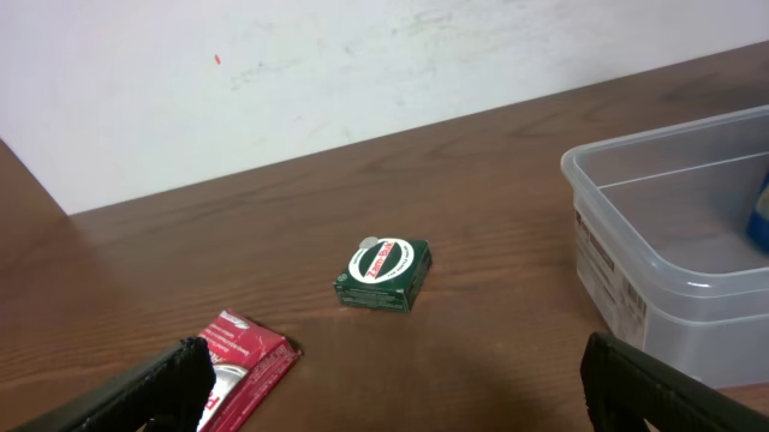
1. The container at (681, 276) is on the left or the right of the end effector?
Right.
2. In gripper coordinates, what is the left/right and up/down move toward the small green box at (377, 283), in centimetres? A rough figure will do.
1cm to the left, then 11cm down.
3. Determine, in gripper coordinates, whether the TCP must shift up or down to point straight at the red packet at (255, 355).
Down.
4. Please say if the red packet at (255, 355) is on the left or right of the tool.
Left.
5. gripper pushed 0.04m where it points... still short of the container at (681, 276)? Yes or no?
Yes.
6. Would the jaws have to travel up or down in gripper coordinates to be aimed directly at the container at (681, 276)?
Down.
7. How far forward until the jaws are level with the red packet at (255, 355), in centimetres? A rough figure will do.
13cm.
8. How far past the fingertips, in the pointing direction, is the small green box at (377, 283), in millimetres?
183mm.
